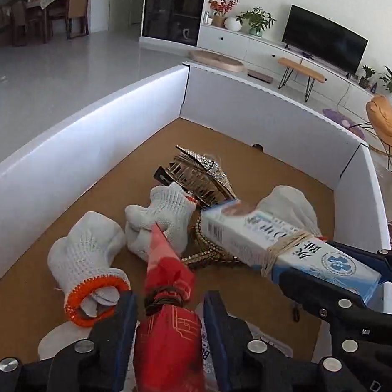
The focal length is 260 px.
Operator: For this photo, is the rhinestone hair clip at pixel (207, 169) or the white cardboard box at pixel (27, 193) closer to the camera?
(A) the rhinestone hair clip
(B) the white cardboard box
Robot: (B)
Operator: Estimate the camera's range to the surface at (238, 344).
(A) 1.6 inches
(B) 11.4 inches
(C) 3.1 inches
(D) 5.9 inches
Robot: (C)
Operator: What's the z-distance of the surface at (118, 173) from the camera?
(A) 29.3 inches
(B) 18.8 inches
(C) 12.0 inches
(D) 7.7 inches
Robot: (C)
